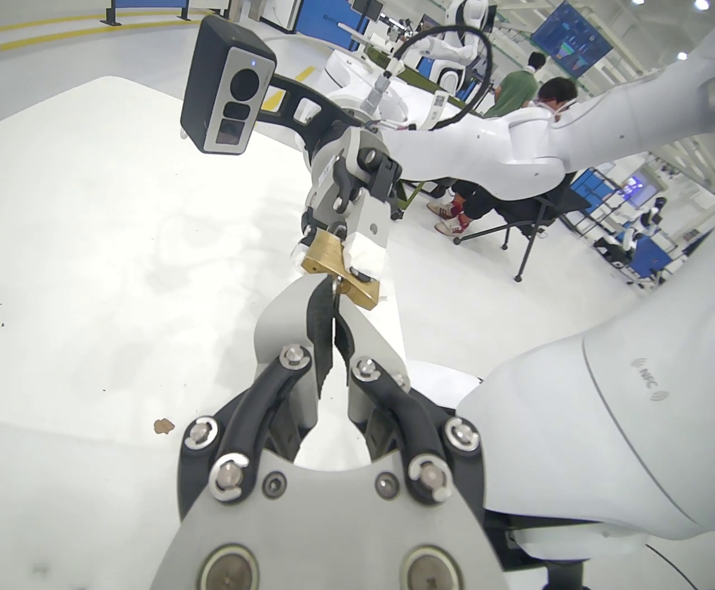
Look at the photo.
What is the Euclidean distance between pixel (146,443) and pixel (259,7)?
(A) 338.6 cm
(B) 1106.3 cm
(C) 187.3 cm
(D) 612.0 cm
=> (D) 612.0 cm
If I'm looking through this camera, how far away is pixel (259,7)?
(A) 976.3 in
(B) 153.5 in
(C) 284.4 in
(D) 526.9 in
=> (B) 153.5 in
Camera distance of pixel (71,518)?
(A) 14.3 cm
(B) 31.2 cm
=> (A) 14.3 cm
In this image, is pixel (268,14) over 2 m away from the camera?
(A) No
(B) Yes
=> (B) Yes
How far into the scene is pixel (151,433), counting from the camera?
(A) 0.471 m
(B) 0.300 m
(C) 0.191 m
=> (C) 0.191 m
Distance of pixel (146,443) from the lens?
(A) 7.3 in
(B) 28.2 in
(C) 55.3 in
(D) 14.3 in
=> (A) 7.3 in
